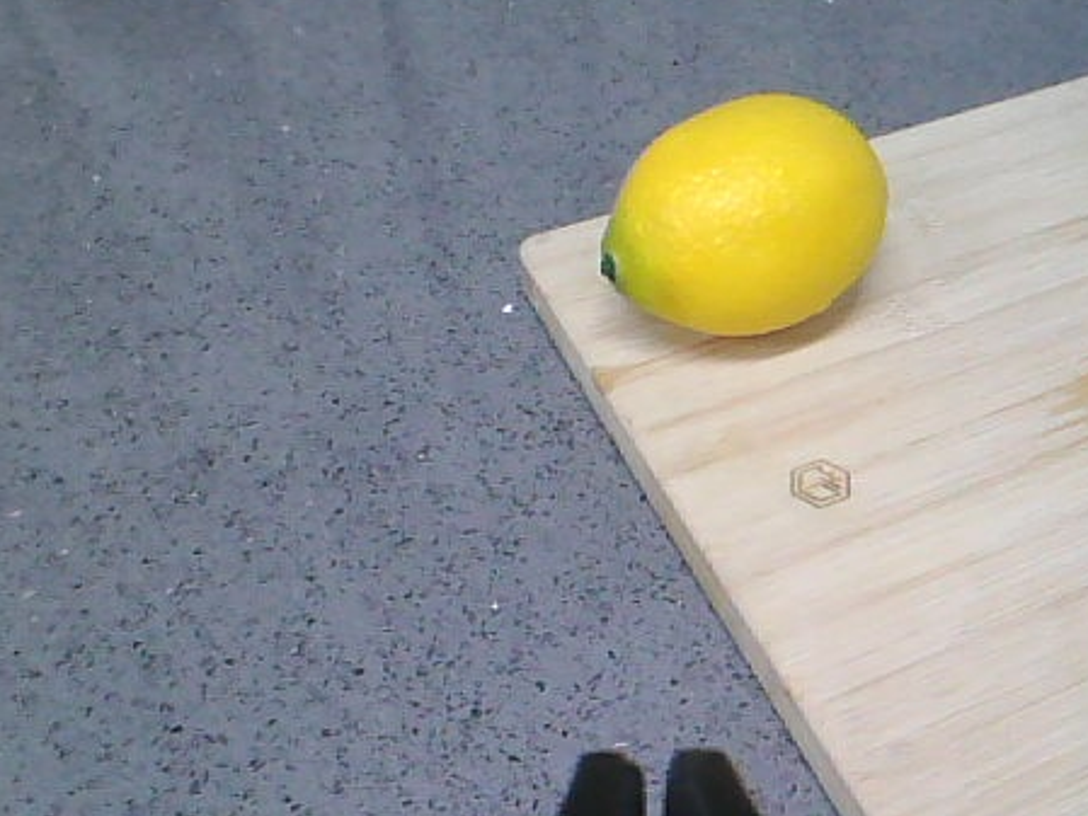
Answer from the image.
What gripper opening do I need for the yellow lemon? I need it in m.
0.073 m.
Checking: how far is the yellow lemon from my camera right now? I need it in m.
0.318 m.
